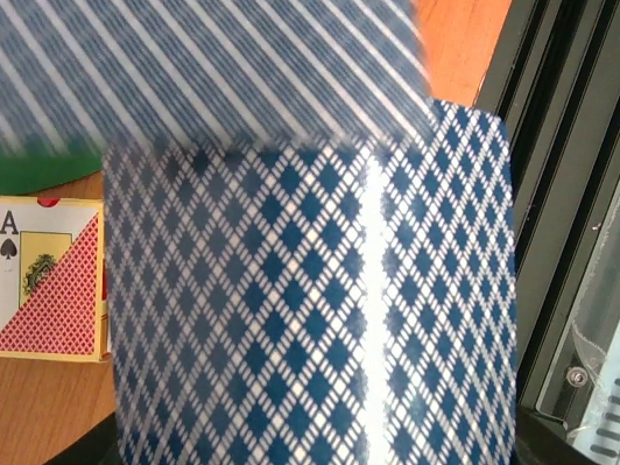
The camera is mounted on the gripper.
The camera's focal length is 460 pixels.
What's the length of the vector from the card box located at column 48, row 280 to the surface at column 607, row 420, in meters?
0.35 m
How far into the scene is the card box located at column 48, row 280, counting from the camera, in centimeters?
26 cm
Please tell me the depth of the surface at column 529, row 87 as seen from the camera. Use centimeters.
28 cm
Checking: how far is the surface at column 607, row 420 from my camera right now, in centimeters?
28 cm
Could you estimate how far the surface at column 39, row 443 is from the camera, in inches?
11 in
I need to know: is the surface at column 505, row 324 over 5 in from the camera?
No
